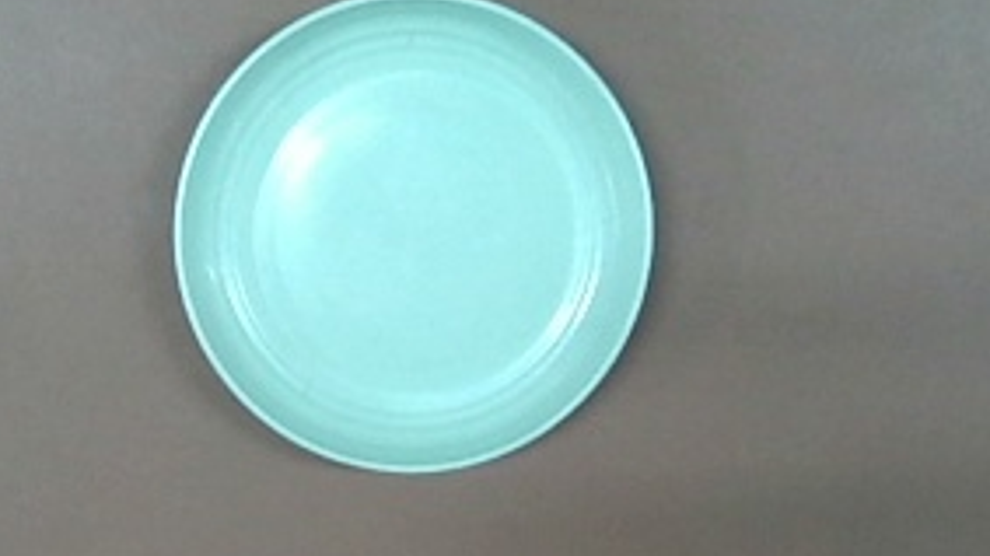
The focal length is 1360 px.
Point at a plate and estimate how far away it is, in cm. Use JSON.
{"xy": [414, 197], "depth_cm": 58.0}
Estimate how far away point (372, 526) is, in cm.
61.8
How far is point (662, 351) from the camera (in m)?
0.598
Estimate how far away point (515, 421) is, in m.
0.586
